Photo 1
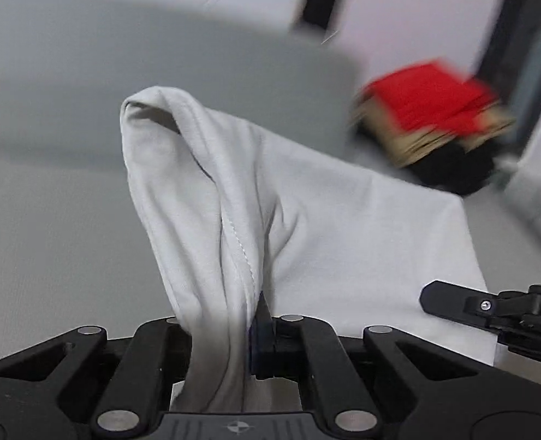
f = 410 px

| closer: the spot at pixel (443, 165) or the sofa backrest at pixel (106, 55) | The sofa backrest at pixel (106, 55). |
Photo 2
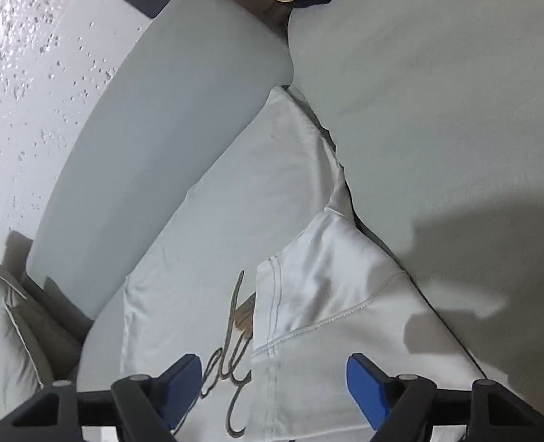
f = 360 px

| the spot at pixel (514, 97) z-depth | 12.5 cm. |
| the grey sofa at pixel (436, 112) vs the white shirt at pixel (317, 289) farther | The white shirt. |
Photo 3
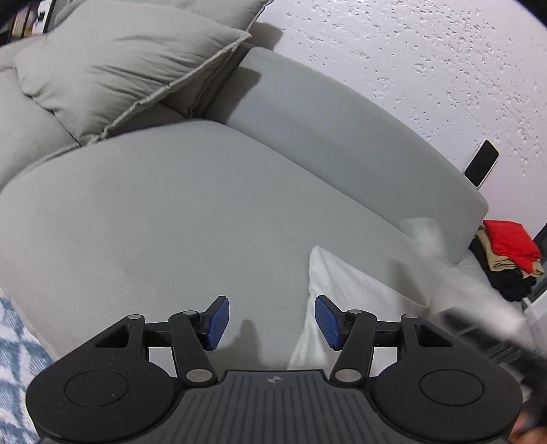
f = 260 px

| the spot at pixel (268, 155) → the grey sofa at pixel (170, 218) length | 33.8 cm. |
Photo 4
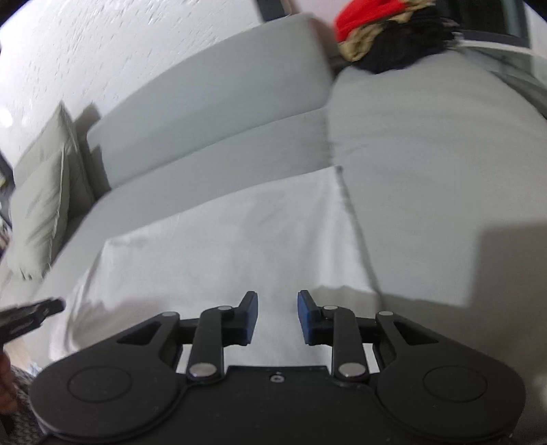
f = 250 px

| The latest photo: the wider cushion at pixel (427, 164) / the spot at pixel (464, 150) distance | 3.6 cm. |
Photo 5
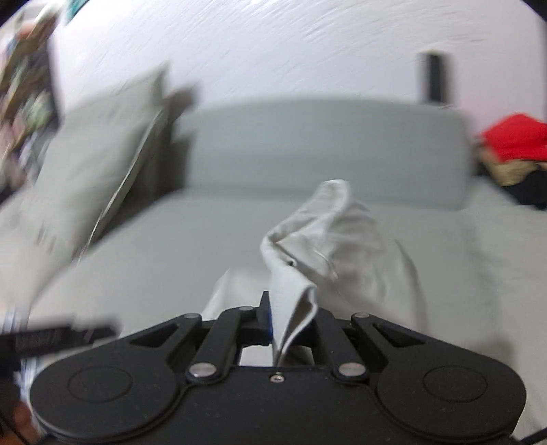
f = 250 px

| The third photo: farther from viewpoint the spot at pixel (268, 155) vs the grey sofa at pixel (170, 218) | The spot at pixel (268, 155). |
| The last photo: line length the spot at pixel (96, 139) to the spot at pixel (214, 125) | 37.5 cm. |
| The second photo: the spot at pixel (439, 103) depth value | 17.1 cm. |
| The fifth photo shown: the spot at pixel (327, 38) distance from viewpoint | 51.8 cm. |
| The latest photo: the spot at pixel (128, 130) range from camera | 56.6 cm. |
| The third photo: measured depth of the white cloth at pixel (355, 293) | 32.9 cm. |
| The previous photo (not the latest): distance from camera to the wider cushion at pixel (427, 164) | 18.0 cm. |
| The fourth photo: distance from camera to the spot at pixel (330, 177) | 26.5 cm. |
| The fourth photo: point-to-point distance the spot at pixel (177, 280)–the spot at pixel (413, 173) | 24.5 cm. |
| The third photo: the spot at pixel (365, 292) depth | 34.1 cm. |
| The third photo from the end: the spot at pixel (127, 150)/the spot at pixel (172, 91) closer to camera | The spot at pixel (127, 150). |
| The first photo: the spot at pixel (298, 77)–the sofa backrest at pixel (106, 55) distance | 28.1 cm. |
